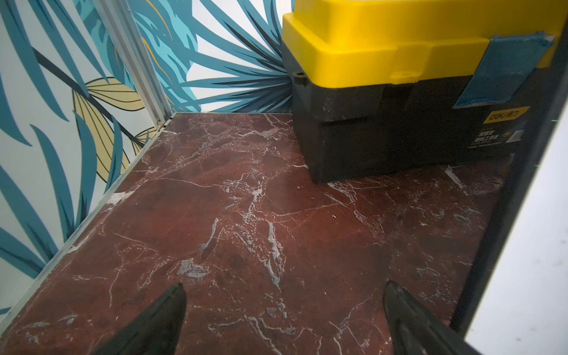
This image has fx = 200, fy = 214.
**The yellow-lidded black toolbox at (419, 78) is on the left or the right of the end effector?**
Right, that's it.

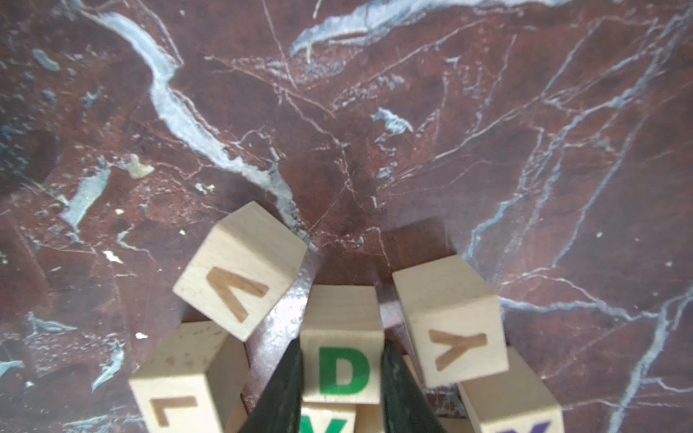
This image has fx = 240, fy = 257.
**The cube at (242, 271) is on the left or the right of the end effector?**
Left, that's it.

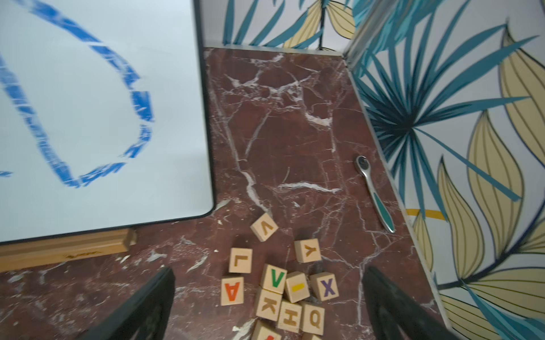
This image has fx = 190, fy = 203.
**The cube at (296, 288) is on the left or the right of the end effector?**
Right, that's it.

